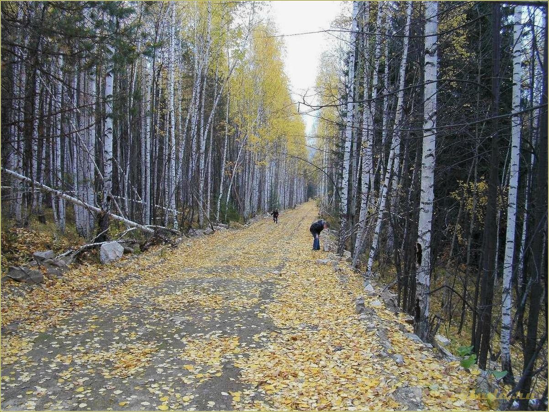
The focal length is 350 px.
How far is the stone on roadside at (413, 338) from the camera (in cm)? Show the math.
Endpoints: (404, 333), (423, 343)
Real span ~ 33.1 cm
Apparent span = sqrt((423 - 404)**2 + (343 - 333)**2) = 21 px
Distance = focal length * real span / apparent span = 350 * 33.1 / 21 = 551.7 cm
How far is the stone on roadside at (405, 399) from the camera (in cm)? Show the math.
Endpoints: (392, 397), (422, 397)
Real span ~ 30.8 cm
Apparent span = 422 - 392 = 30 px
Distance = focal length * real span / apparent span = 350 * 30.8 / 30 = 359.3 cm
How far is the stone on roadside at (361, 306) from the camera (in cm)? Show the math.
Endpoints: (359, 296), (361, 313)
Real span ~ 32.1 cm
Apparent span = sqrt((361 - 359)**2 + (313 - 296)**2) = 17 px
Distance = focal length * real span / apparent span = 350 * 32.1 / 17 = 660.9 cm
